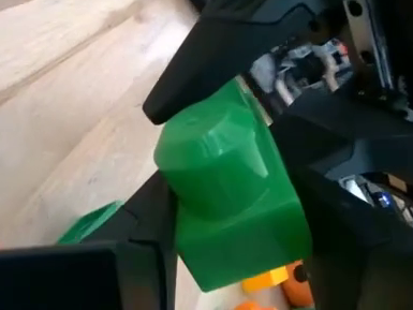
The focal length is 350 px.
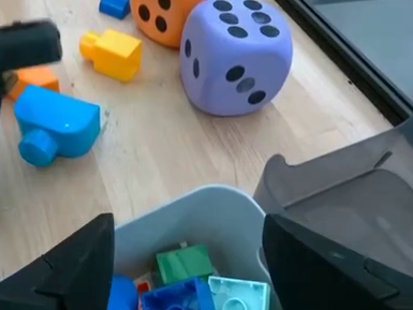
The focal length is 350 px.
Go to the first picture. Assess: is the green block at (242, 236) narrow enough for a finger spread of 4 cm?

Yes.

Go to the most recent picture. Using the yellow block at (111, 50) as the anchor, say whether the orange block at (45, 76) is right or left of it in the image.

Left.

